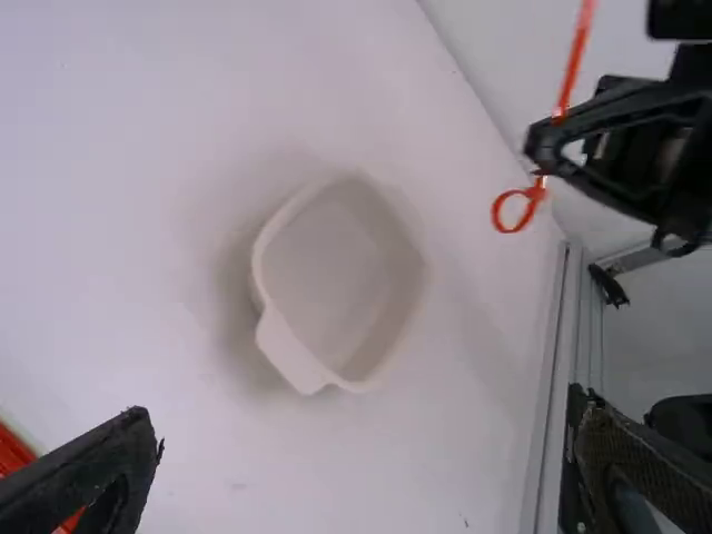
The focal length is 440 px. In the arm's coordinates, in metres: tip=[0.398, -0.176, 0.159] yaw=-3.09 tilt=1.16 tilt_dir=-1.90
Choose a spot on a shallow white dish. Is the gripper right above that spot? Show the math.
Shallow white dish: pixel (339, 266)
Where the gripper would land: (118, 492)
Error right in the picture ≈ 0.131 m
Error up in the picture ≈ 0.190 m
Picture right, in the arm's axes = (cos(yaw), sin(yaw)) = (cos(-3.09), sin(-3.09)) = (-0.999, -0.052)
Picture up, in the arm's axes = (-sin(yaw), cos(yaw)) = (0.052, -0.999)
Move = error right × picture right + error up × picture up = 0.131 × (-0.999, -0.052) + 0.190 × (0.052, -0.999) = (-0.121, -0.197) m
Target = tip + move = (0.398, -0.176) + (-0.121, -0.197) = (0.277, -0.373) m
Length of the move = √((-0.121)² + (-0.197)²) = 0.231 m
Lined up (within 0.02 m)? 0.231 ≥ 0.02, so no
